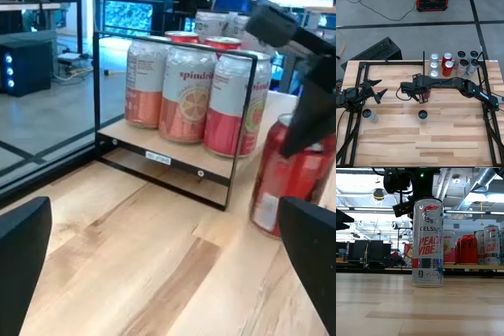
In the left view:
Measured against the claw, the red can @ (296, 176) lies right.
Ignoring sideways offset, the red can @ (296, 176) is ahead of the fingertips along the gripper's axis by 18.9 centimeters.
